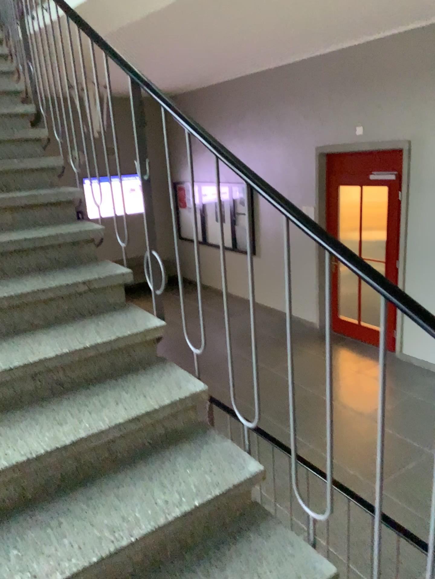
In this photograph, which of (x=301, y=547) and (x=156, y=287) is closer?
(x=301, y=547)

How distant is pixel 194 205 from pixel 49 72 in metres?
1.74

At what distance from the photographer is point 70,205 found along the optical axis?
8.00 feet

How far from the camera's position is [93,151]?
230 centimetres

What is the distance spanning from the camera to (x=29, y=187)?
2541mm

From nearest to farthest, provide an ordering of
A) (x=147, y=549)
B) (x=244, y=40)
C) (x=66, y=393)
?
(x=147, y=549), (x=66, y=393), (x=244, y=40)

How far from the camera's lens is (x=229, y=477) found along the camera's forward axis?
4.85 ft

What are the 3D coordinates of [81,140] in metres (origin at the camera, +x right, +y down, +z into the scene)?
(-0.66, -0.70, 2.35)

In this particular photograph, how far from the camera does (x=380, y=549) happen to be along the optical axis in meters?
2.79

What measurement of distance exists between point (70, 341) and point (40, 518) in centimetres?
61

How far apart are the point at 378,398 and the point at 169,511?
672 mm

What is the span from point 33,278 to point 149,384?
0.74 metres

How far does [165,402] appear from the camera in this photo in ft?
5.28

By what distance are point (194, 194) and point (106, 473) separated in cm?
93

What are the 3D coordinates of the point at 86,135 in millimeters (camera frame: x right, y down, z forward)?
(-633, -717, 2334)

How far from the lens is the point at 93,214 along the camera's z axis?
2084 millimetres

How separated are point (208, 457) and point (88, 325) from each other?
72 centimetres

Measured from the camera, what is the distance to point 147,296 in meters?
2.14

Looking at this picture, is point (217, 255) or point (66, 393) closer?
point (217, 255)

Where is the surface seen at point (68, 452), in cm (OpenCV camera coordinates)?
(-44, 50, 143)

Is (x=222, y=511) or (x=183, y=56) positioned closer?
(x=222, y=511)

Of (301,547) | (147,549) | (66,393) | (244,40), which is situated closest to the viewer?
(147,549)

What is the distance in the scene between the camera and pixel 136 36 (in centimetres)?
405
